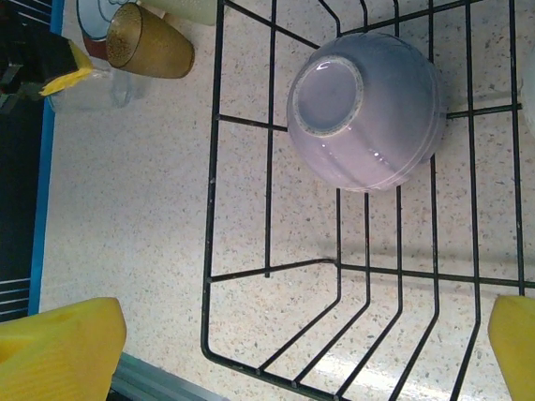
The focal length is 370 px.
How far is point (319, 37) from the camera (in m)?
0.345
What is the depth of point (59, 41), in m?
0.376
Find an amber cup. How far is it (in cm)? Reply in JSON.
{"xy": [145, 47], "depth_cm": 38.6}
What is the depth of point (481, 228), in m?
0.255
